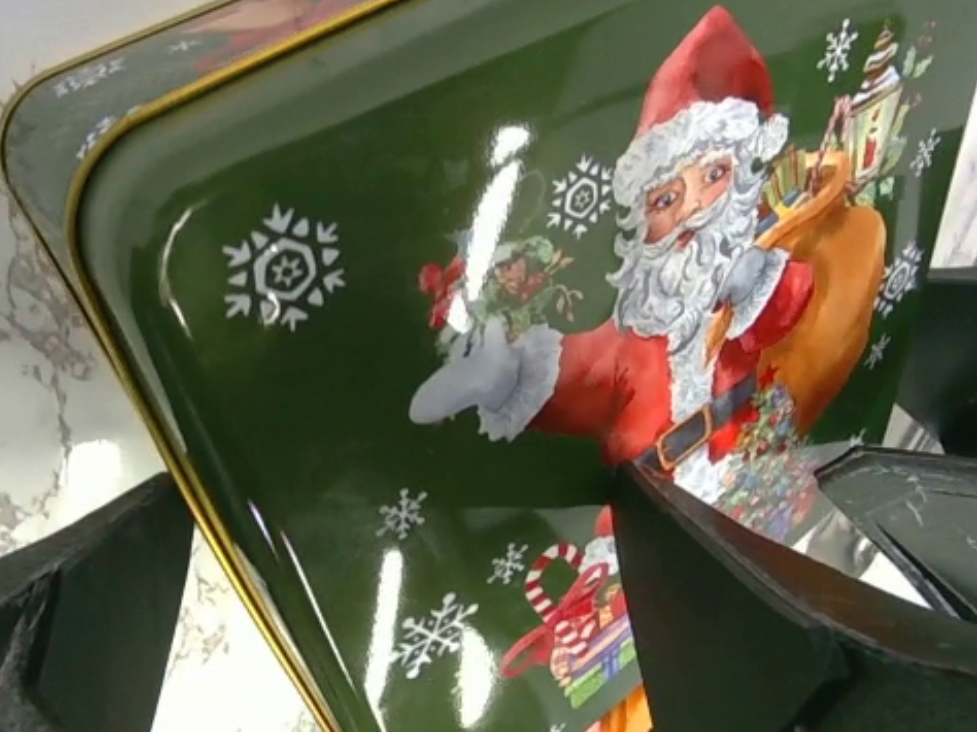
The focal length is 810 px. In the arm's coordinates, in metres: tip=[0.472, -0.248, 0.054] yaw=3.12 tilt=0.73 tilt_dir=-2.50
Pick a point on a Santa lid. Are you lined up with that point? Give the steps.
Santa lid: at (710, 93)
Spot straight below the gripper: (399, 485)
Error right in the picture ≈ 0.036 m
Error up in the picture ≈ 0.069 m
Picture right, in the arm's axes = (cos(yaw), sin(yaw)) = (cos(3.12), sin(3.12)) = (-1.000, 0.022)
Picture up, in the arm's axes = (-sin(yaw), cos(yaw)) = (-0.022, -1.000)
Move = error right × picture right + error up × picture up = 0.036 × (-1.000, 0.022) + 0.069 × (-0.022, -1.000) = (-0.038, -0.068) m
Target = tip + move = (0.472, -0.248) + (-0.038, -0.068) = (0.434, -0.316) m
Distance to move = √((-0.038)² + (-0.068)²) = 0.078 m
Lined up (within 0.02 m)? 0.078 ≥ 0.02, so no
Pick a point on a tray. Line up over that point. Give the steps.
Tray: at (376, 293)
Spot straight below the gripper: (399, 485)
Error right in the picture ≈ -0.020 m
Error up in the picture ≈ 0.050 m
Picture right, in the arm's axes = (cos(yaw), sin(yaw)) = (cos(3.12), sin(3.12)) = (-1.000, 0.022)
Picture up, in the arm's axes = (-sin(yaw), cos(yaw)) = (-0.022, -1.000)
Move = error right × picture right + error up × picture up = -0.020 × (-1.000, 0.022) + 0.050 × (-0.022, -1.000) = (0.019, -0.050) m
Target = tip + move = (0.472, -0.248) + (0.019, -0.050) = (0.491, -0.298) m
Distance to move = √(0.019² + (-0.050)²) = 0.053 m
Already lined up (within 0.02 m)? 0.053 ≥ 0.02, so no
